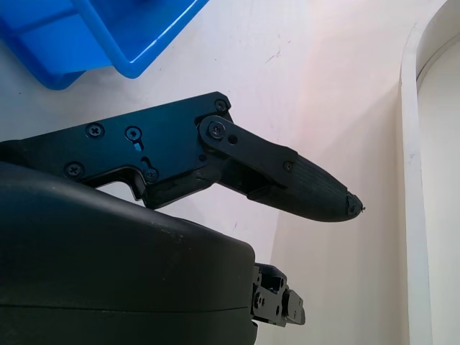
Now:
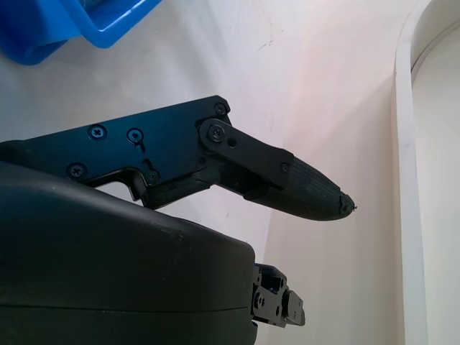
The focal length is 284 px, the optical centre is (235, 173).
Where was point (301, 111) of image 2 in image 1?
[307, 119]
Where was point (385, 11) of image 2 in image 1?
[390, 21]
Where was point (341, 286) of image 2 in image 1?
[349, 293]
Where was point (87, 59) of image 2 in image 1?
[109, 80]
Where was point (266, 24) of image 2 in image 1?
[273, 35]
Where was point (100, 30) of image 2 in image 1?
[130, 61]
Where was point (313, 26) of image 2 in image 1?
[318, 34]
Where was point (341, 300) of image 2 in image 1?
[349, 307]
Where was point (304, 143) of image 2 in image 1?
[311, 151]
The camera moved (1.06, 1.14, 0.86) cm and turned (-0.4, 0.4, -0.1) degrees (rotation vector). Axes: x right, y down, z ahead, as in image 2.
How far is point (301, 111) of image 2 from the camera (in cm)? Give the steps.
Same point in image 1: (307, 119)
Lens distortion: small
Without the rotation = (307, 119) rotated by (0.4, -0.4, 0.1) degrees = (305, 117)
Disparity in y = 117 - 111 = 6 px, too small to triangulate
Depth by eye: about 57.3 cm
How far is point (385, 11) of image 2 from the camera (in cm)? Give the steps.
Same point in image 1: (390, 21)
Lens distortion: small
Without the rotation = (390, 21) rotated by (0.4, -0.4, 0.1) degrees = (388, 19)
Disparity in y = 19 - 11 = 8 px, too small to triangulate
Depth by eye: about 59.5 cm
